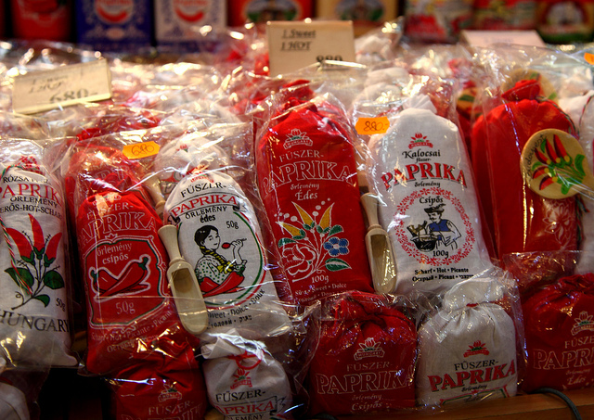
Estimate depth: the bag of paprika at pixel (314, 200). -> Approx. 56.3cm.
Estimate depth: the wooden scoop at pixel (184, 285). -> Approx. 53.5cm.
Estimate depth: the white fabric bag at pixel (428, 202). -> Approx. 57.3cm.
Estimate depth: the white paper price tag at pixel (61, 87). -> Approx. 67.5cm.
